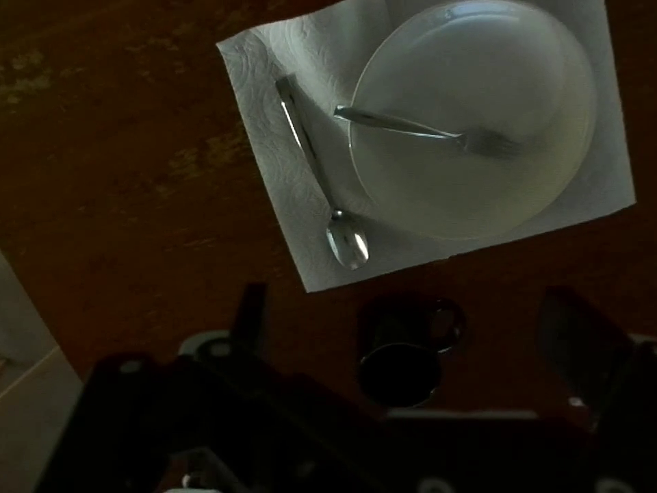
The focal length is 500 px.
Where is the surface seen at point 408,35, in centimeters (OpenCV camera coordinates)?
(6.9, -18.3, 44.1)

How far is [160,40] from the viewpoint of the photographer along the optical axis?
1.546ft

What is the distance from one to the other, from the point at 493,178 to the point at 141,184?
1.193 ft

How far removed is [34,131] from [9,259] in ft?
0.544

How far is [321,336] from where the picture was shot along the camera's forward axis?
59.8cm

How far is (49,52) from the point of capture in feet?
1.574

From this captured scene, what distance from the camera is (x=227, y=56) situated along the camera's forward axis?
473 mm

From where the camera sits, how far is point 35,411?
1.663 meters

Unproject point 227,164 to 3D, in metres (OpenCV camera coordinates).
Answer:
(-0.105, -0.085, 0.517)

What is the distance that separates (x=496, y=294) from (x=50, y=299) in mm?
523

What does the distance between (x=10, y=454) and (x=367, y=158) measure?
192.0cm

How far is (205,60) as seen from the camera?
477 millimetres

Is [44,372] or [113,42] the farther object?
[44,372]

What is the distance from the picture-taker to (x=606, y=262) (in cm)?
54.2

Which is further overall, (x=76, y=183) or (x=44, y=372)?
(x=44, y=372)

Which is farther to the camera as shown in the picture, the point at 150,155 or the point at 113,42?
the point at 150,155

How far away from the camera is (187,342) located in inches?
23.82

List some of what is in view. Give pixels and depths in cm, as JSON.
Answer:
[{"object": "mug", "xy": [400, 373], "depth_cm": 52.2}, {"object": "plate", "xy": [468, 195], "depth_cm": 50.8}]
